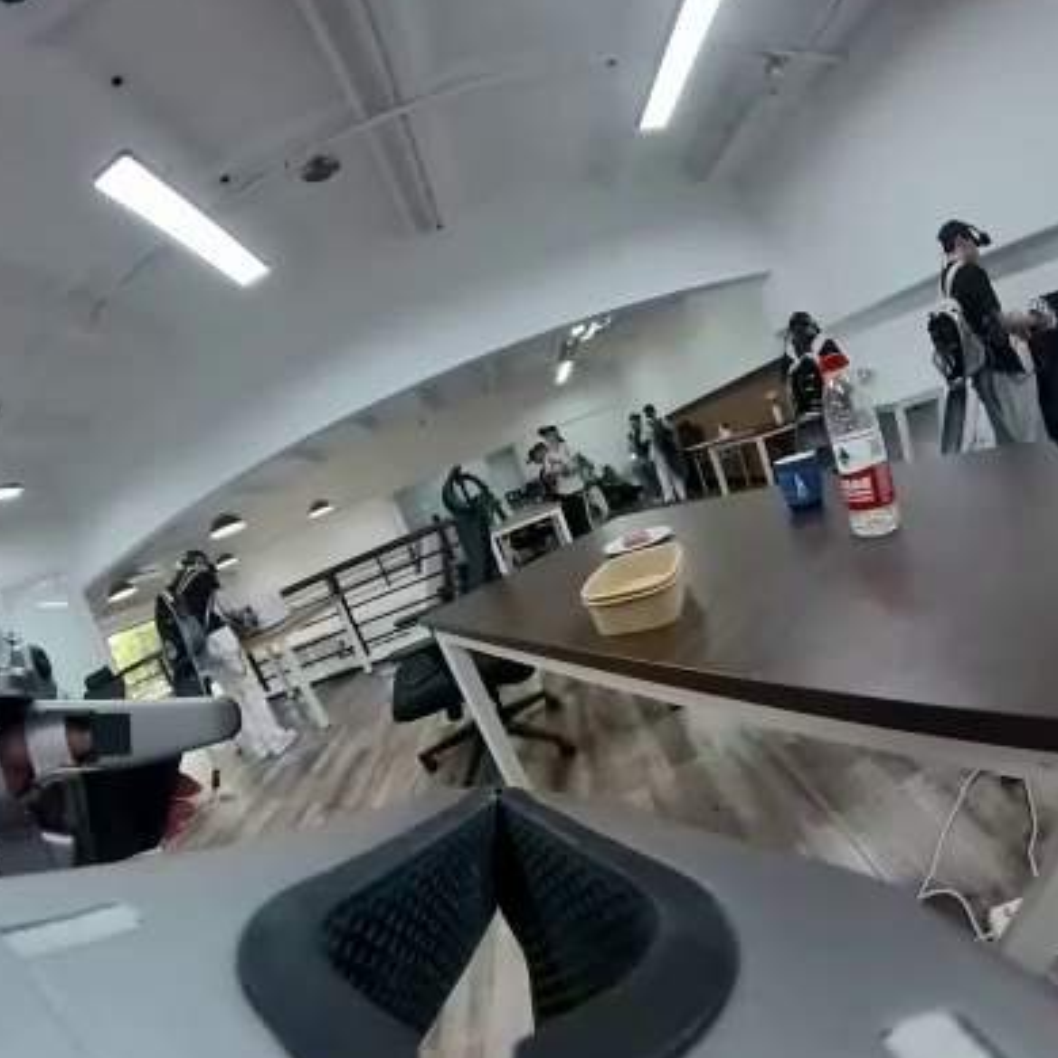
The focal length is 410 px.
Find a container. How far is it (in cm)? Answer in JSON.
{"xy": [638, 595], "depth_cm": 43.8}
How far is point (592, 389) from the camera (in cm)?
545.8
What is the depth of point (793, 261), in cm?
255.2
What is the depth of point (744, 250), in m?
2.775
